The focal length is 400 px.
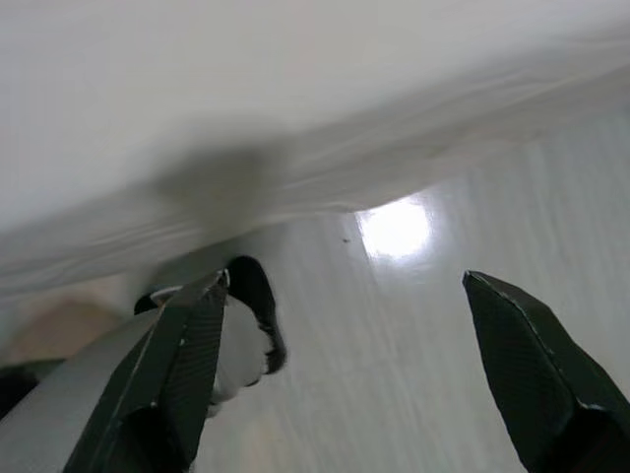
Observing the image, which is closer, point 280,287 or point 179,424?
point 179,424

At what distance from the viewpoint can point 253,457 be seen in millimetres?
612

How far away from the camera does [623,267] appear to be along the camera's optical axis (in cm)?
61.3

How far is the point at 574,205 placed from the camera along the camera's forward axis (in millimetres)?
612

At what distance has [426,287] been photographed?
0.626 metres

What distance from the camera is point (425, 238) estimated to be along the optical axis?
2.041ft

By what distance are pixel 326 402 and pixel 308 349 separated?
8.8 centimetres

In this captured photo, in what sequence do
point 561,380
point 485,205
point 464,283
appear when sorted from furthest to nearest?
point 485,205 > point 464,283 > point 561,380

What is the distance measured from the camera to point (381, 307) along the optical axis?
626 mm

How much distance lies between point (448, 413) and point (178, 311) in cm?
65.7

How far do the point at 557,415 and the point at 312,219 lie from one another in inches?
21.63

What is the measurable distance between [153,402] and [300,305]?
55.8 cm

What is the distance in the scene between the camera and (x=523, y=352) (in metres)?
0.081

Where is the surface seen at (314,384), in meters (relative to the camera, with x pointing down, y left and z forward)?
(0.240, -0.002, 0.619)

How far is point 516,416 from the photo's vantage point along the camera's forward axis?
84 millimetres

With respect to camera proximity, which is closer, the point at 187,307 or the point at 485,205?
the point at 187,307

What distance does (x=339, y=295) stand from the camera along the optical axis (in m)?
0.622

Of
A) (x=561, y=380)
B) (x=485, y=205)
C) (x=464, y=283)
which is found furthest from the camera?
(x=485, y=205)

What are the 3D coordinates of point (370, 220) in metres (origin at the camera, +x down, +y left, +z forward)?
(-0.016, -0.089, 0.620)

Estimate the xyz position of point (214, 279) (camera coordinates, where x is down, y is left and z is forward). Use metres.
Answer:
(0.013, 0.026, 0.105)

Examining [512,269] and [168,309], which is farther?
[512,269]

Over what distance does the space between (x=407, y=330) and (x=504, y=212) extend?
238 mm

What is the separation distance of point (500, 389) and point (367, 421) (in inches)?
23.46
